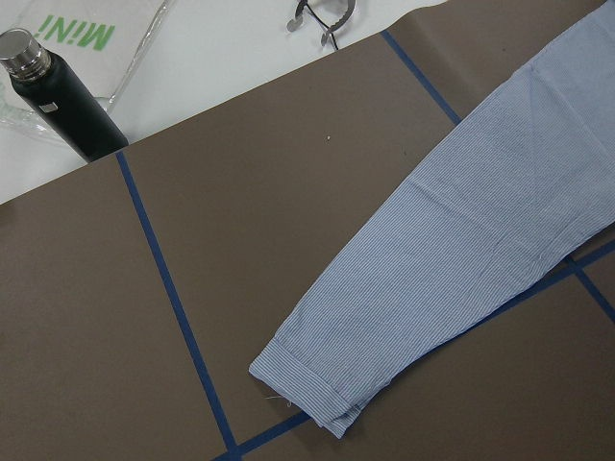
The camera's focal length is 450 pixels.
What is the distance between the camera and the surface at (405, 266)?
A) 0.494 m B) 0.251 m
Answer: A
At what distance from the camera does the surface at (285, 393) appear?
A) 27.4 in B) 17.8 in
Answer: B
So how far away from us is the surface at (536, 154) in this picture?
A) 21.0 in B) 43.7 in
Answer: A
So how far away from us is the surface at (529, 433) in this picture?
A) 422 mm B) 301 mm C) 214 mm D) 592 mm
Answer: A
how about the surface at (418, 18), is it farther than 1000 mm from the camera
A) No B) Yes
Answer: A
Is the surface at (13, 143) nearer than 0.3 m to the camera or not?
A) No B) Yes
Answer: A
